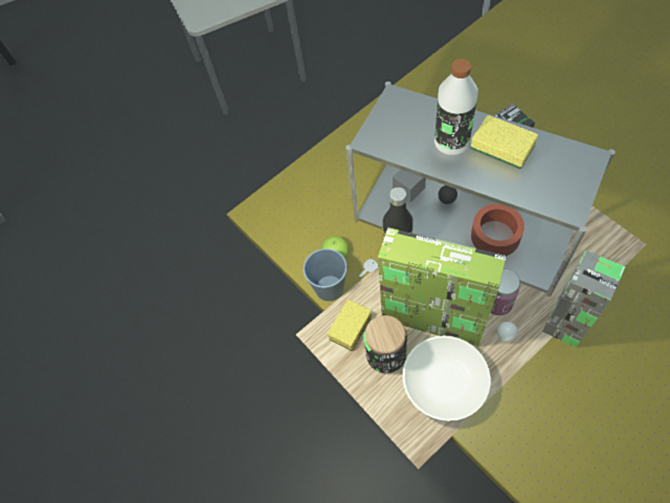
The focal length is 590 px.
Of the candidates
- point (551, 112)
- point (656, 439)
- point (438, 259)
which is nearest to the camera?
point (438, 259)

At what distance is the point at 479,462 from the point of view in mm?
1066

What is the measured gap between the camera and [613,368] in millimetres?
1125

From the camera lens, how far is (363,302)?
1.24 metres

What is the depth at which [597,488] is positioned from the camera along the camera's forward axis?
1.03 metres

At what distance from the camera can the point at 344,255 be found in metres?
1.26

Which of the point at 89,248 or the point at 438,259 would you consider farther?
the point at 89,248

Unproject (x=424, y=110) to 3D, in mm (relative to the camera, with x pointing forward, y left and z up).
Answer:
(1141, -173, 271)

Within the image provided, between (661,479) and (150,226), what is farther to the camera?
(150,226)

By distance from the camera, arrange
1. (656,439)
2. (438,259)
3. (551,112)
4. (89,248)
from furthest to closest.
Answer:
1. (89,248)
2. (551,112)
3. (656,439)
4. (438,259)

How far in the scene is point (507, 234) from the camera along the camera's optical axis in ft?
4.17

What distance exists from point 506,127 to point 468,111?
0.374 ft

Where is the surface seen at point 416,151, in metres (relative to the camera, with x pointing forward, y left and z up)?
(1.095, -0.150, 0.185)

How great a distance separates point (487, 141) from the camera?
105.3 centimetres

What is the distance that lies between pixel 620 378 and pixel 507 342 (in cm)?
21.5

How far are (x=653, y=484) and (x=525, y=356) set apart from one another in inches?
11.71

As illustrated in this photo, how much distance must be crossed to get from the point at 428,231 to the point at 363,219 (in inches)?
5.75

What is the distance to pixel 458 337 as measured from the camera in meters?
1.16

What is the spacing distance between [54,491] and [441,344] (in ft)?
4.78

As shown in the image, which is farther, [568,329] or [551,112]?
[551,112]

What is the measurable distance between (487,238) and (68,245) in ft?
5.86

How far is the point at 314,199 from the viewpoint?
137.7 centimetres

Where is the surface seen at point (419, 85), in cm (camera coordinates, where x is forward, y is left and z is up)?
(151.8, -21.6, 42.6)
